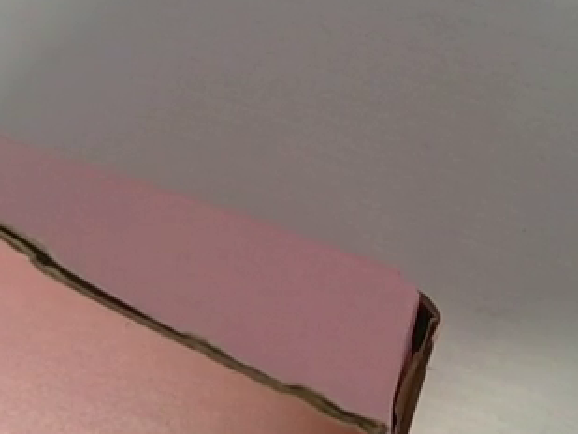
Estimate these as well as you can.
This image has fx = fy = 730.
**Question:** For this image, determine the depth of the point at <326, 240>. (in cm) Return JSON.
**Answer:** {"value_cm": 19.9}

**Question:** Using depth, how far is the point at <487, 81> from the point at <292, 47>? (in cm) Return JSON.
**Answer:** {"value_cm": 5.5}

**Question:** For this image, is the camera closer to the point at <487, 81> or not, when compared with the point at <23, 109>? Return JSON.
**Answer:** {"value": true}

**Question:** Let me know the depth of the point at <182, 58>. (in cm) Return JSON.
**Answer:** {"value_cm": 21.6}

